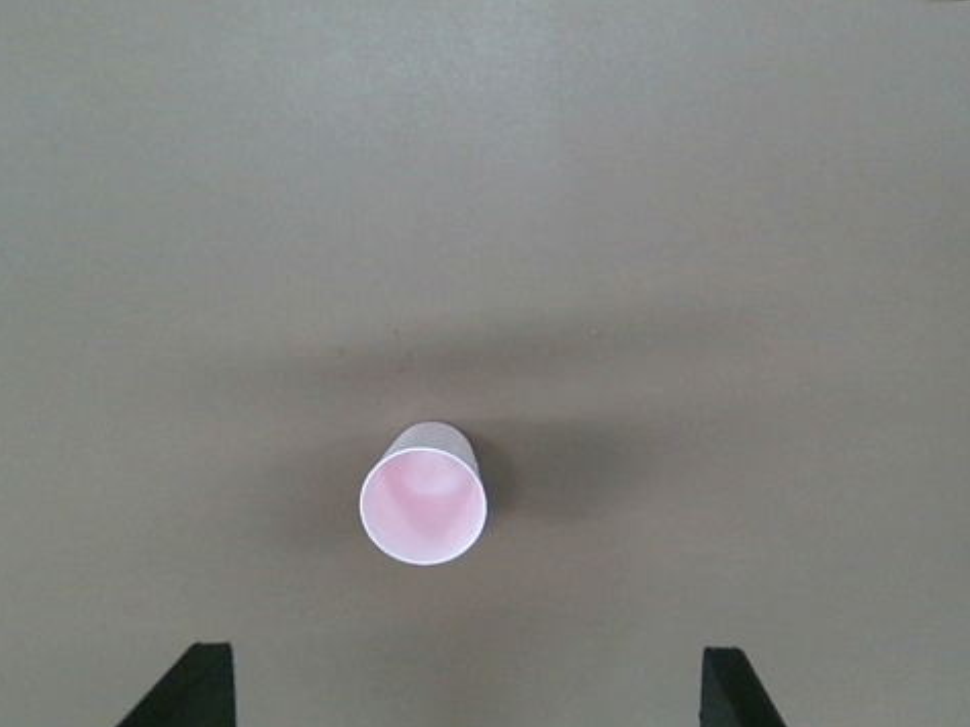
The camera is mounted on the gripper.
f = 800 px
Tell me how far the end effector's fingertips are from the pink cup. Estimated at 389 millimetres.
